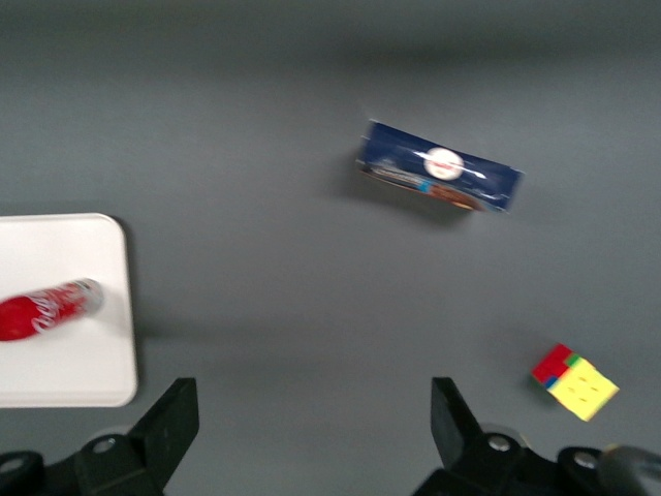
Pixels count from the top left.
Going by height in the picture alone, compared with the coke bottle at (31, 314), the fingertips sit lower.
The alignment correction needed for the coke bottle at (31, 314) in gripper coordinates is 32 cm left and 5 cm down.
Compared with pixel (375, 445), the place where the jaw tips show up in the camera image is higher.
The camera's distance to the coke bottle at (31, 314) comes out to 43 cm.
